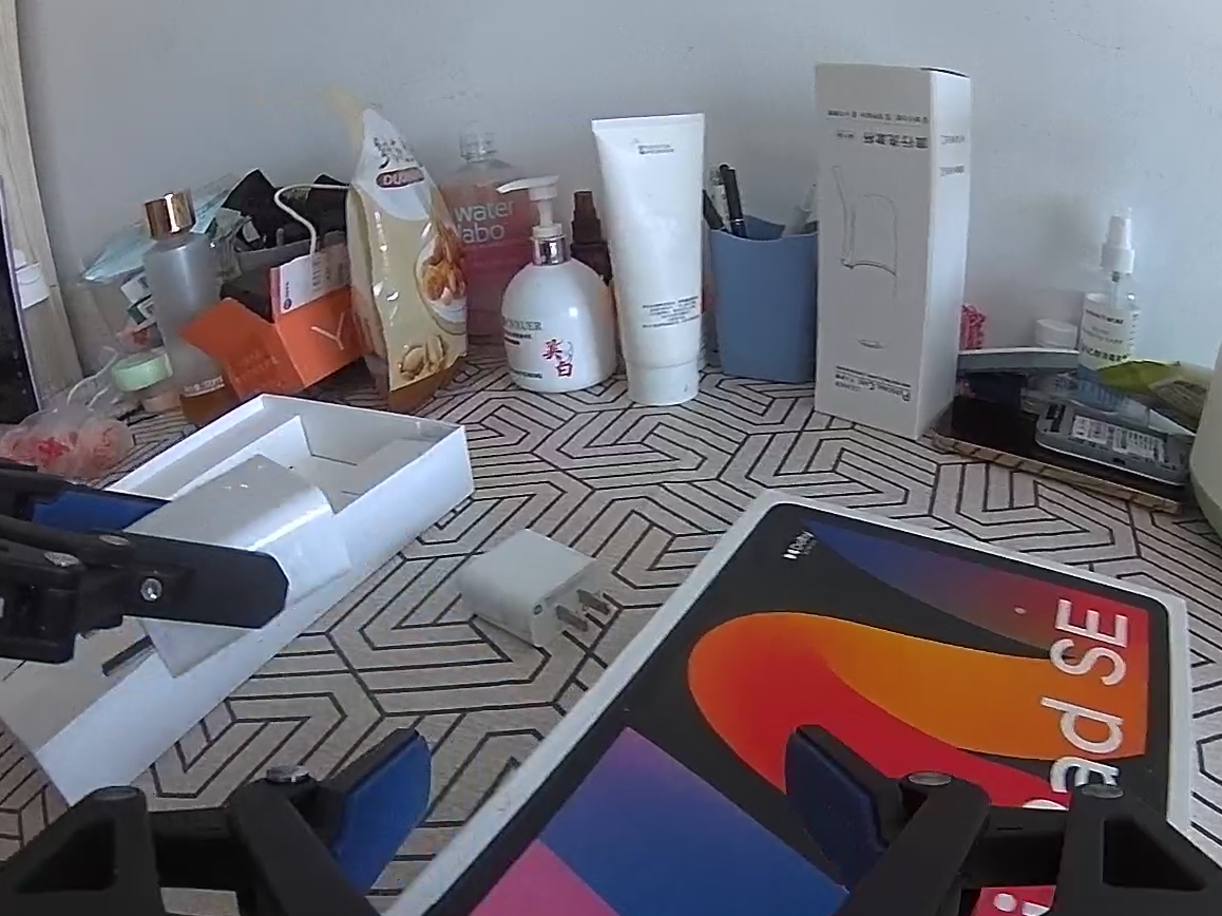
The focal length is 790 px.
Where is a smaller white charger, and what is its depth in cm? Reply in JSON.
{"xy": [526, 588], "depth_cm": 29.8}
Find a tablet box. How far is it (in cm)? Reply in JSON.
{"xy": [882, 709], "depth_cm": 20.9}
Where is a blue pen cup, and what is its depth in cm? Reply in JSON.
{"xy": [761, 308], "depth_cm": 48.4}
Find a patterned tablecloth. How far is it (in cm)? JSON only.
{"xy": [597, 466], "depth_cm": 42.8}
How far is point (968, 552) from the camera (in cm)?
26.4
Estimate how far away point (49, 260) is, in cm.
92.5
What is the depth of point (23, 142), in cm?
80.3
